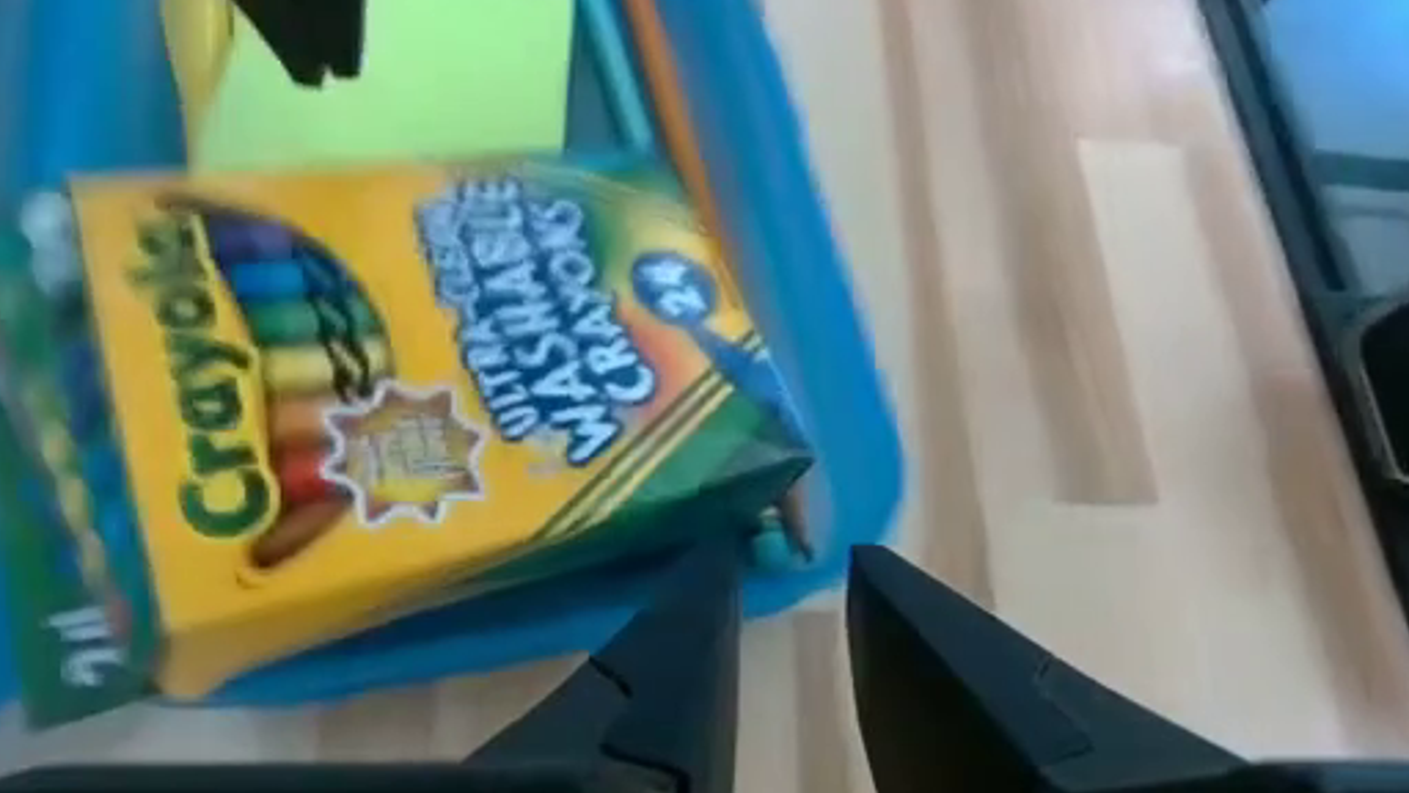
I'm curious how wide the yellow-green crayon box is. Tell me briefly.

Just about 91 millimeters.

